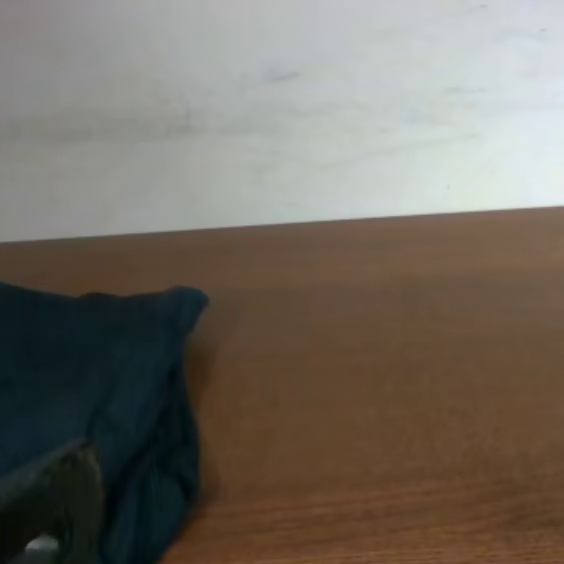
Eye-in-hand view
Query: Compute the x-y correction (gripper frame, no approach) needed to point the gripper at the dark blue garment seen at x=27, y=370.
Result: left: 22.4 centimeters, down: 13.6 centimeters
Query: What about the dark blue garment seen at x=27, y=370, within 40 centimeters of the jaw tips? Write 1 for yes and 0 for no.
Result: 1
